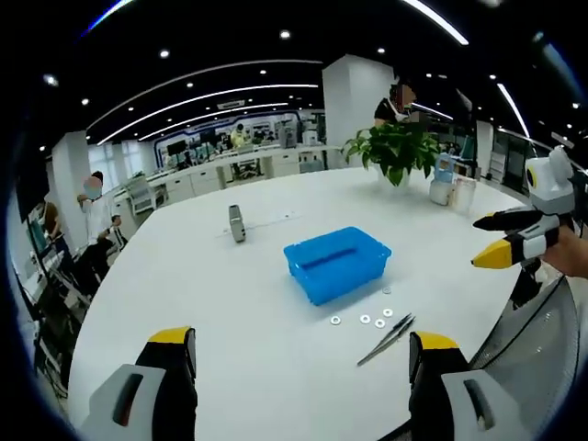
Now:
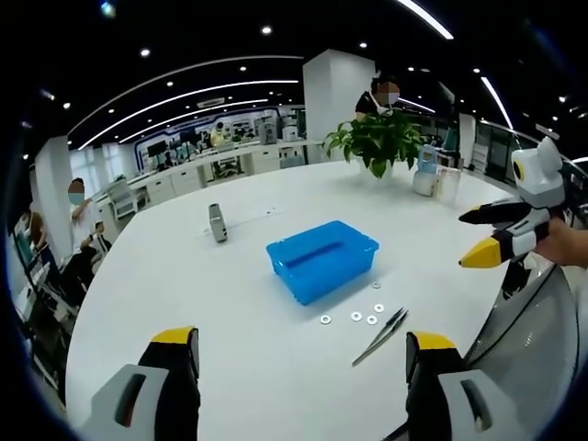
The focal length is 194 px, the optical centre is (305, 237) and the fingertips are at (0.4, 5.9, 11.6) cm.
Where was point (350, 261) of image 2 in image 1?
[363, 266]
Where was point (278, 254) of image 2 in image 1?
[295, 256]
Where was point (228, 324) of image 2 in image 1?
[240, 322]
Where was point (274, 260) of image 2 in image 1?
[290, 262]
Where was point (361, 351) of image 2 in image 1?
[367, 352]
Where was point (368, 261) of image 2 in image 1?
[381, 267]
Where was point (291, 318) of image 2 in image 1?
[304, 318]
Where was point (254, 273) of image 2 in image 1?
[270, 274]
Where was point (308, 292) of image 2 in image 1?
[321, 294]
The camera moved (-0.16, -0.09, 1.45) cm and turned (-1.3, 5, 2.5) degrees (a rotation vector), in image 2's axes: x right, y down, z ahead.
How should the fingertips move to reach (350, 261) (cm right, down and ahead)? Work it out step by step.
In image 1: (363, 266)
Lens distortion: small
Corrected for the turn = (363, 266) rotated by (1.3, -5, -2.5) degrees = (346, 259)
Parallax in x = 346 - 350 = -4 px, too small to triangulate
Depth ≈ 30.1 cm
Right of the camera ≈ 7.2 cm
Down from the camera ≈ 3.9 cm
From the fingertips = (right, down, depth) - fingertips = (7.2, 3.9, 30.1) - (0.4, 5.9, 11.6) = (6.8, -2.0, 18.5) cm
Between the fingers? no
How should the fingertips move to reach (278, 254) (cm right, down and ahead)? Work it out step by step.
In image 1: (295, 256)
Lens distortion: small
Corrected for the turn = (295, 256) rotated by (1.3, -5, -2.5) degrees = (279, 252)
Parallax in y = 252 - 254 = -2 px, too small to triangulate
Depth ≈ 35.4 cm
Right of the camera = (x - centre x) * depth / focal length = (278 - 305) * 35.4 / 194 = -4.9 cm
Down from the camera = (y - centre y) * depth / focal length = (254 - 237) * 35.4 / 194 = 3.1 cm
From the fingertips = (right, down, depth) - fingertips = (-4.9, 3.1, 35.4) - (0.4, 5.9, 11.6) = (-5.3, -2.8, 23.8) cm
Between the fingers? no
